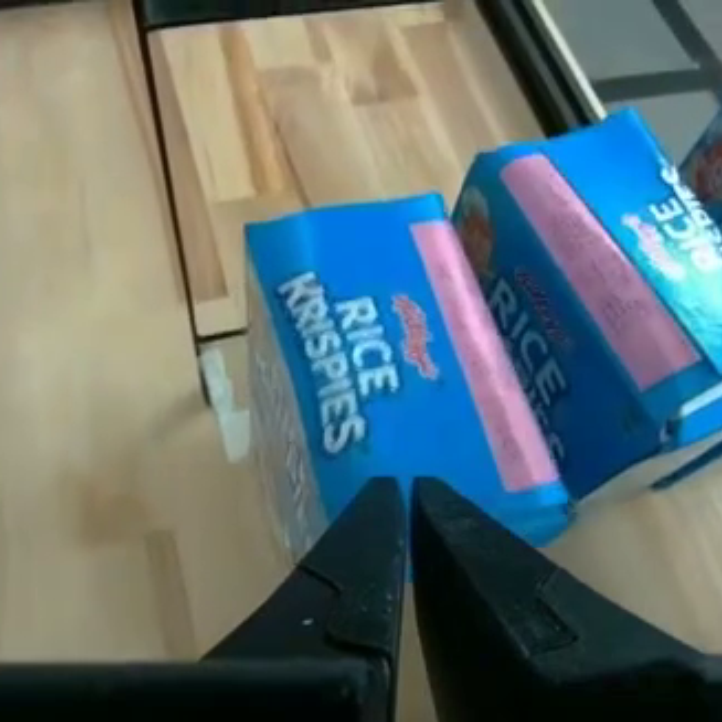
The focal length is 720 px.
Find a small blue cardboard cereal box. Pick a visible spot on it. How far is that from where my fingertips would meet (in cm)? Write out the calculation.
Where the fingertips would meet: pixel (420, 516), depth ≈ 10.9 cm
Small blue cardboard cereal box: pixel (656, 349), depth ≈ 13.1 cm
Forward = object depth − fingertip depth = 13.1 − 10.9 = 2.2 cm
Right of the fingertips ≈ 4.5 cm
Down from the fingertips ≈ -2.7 cm
Straight-line distance = √(forward² + right² + down²) = √(2.2² + 4.5² + (-2.7)²) = 5.7 cm
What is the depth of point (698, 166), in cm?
19.1
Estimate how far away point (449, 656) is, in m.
0.082
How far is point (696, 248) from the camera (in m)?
0.140
